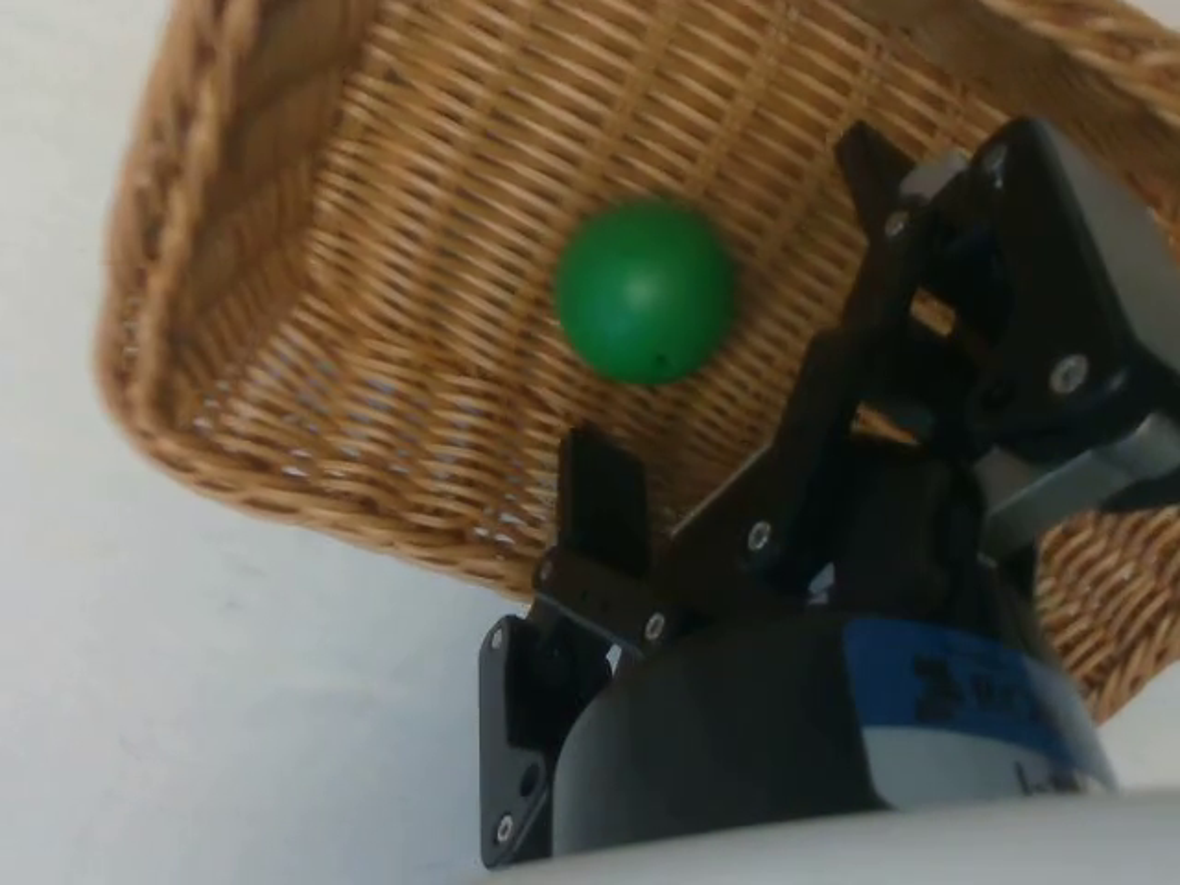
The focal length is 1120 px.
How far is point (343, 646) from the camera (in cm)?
38.6
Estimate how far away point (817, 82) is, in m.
0.26
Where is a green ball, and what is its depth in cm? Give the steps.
Position in the image: (646, 271)
Opposite edges: (645, 200), (645, 382)
Span in pixels = 382 - 200 = 182 px
True span: about 4.4 cm
Depth = focal length * true span / span in pixels = 1120 * 4.4 / 182 = 27.1 cm
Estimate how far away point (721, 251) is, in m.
0.28
